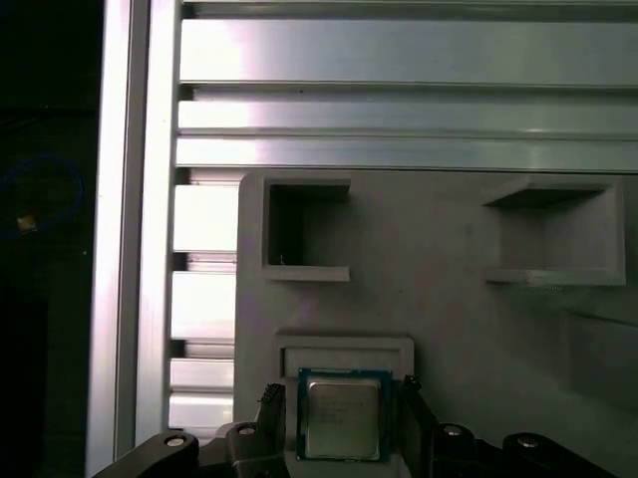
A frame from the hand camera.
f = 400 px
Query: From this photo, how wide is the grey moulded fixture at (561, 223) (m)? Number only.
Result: 0.047
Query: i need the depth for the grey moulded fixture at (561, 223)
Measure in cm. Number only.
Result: 15.9
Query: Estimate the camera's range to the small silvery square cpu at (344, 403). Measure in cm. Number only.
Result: 15.7
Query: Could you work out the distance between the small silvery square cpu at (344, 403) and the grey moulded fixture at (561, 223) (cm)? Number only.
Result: 11.4
